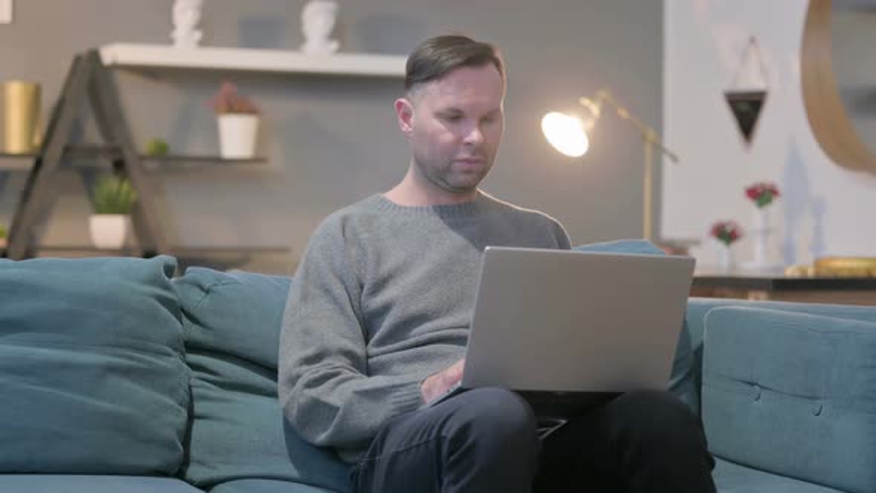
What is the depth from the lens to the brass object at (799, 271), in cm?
396.7
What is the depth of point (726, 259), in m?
4.86
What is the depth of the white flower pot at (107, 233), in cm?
484.4
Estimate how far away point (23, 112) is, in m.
4.79
